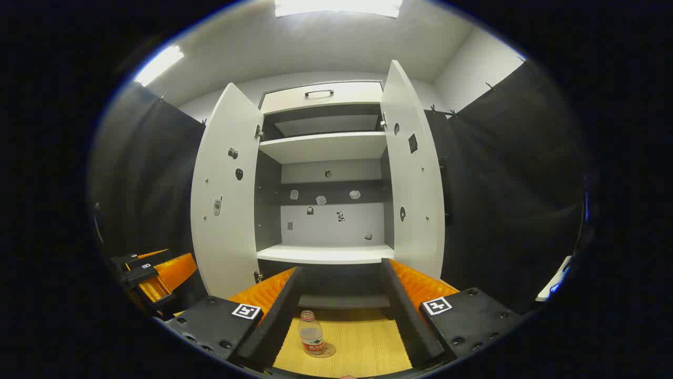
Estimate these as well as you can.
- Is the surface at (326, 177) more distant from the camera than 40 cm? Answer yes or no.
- Yes.
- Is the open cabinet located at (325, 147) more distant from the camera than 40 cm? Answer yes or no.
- Yes.
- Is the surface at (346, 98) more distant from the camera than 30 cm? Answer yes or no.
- Yes.
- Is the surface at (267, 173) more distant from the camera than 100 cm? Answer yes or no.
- No.
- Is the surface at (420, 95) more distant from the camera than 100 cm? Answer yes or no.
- Yes.
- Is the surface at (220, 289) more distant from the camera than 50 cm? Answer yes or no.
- No.
